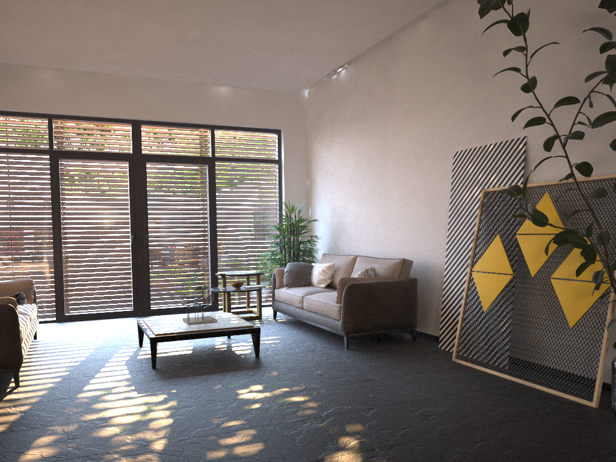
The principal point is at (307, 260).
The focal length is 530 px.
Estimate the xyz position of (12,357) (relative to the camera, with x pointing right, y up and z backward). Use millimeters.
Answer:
(-2361, -774, -4263)

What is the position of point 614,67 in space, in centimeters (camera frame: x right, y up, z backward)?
(176, 111, -306)

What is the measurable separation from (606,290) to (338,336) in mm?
3102

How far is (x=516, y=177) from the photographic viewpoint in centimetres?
467

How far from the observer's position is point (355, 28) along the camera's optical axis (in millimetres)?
5787

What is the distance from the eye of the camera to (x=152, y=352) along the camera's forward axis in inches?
190

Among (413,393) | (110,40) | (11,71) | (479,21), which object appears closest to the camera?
(413,393)

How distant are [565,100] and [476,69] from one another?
1808mm

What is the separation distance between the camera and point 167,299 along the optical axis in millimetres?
8206

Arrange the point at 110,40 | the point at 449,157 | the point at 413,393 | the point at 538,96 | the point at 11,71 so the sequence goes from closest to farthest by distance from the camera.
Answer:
1. the point at 413,393
2. the point at 538,96
3. the point at 449,157
4. the point at 110,40
5. the point at 11,71

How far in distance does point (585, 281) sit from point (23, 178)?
23.0 ft

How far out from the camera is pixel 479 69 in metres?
5.10

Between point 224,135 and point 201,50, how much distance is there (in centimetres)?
212

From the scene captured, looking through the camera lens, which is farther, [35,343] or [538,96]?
[35,343]

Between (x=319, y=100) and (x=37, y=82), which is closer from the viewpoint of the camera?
(x=37, y=82)

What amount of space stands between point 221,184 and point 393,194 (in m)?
3.11

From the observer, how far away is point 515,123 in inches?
186

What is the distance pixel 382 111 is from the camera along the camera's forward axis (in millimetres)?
6707

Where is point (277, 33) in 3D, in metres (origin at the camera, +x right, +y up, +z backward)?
(-0.34, 2.51, -5.89)

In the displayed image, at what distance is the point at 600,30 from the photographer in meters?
3.36

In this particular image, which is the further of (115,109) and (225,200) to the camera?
(225,200)

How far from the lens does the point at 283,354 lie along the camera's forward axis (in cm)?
535

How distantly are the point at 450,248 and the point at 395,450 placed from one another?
2901 mm
